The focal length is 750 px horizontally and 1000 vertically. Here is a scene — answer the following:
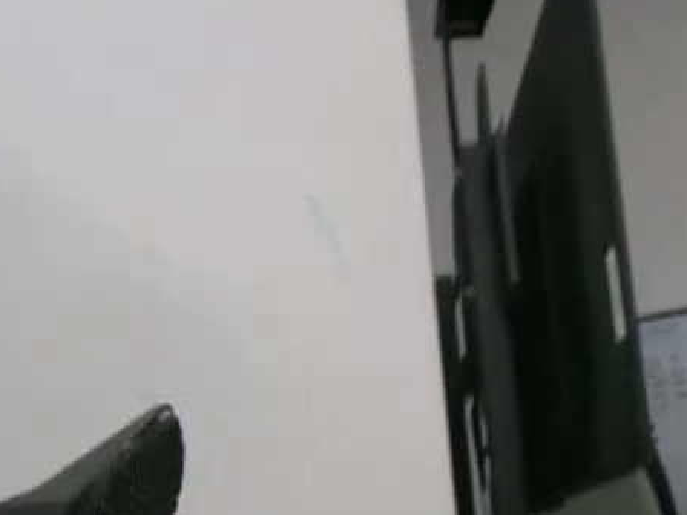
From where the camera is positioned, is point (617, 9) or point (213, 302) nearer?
point (213, 302)

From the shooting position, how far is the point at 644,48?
3079 mm

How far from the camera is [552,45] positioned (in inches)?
41.24

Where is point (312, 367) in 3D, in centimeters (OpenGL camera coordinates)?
(-3.5, -10.5, -92.1)

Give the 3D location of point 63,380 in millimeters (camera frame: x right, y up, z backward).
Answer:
(-334, -116, -927)

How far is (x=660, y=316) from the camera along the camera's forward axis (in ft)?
8.77

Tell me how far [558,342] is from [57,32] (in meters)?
0.74

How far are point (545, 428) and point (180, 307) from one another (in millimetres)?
528

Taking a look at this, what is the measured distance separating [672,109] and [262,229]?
2565 mm

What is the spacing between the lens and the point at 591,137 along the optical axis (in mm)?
919

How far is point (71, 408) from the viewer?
91.9 centimetres

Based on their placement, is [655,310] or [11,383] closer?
[11,383]

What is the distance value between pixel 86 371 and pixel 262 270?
0.756 ft

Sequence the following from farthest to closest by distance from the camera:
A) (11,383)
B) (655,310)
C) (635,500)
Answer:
(655,310) → (635,500) → (11,383)

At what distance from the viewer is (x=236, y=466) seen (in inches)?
35.32

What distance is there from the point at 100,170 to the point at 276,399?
0.32 metres

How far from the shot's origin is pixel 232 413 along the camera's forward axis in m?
0.91

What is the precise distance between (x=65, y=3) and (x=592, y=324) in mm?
757

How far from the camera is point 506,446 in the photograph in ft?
3.27

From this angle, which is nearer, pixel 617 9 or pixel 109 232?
pixel 109 232

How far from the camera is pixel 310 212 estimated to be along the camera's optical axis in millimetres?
966

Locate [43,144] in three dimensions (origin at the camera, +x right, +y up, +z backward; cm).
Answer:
(-37.6, 10.3, -99.7)

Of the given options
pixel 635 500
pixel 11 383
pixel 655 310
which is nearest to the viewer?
pixel 11 383
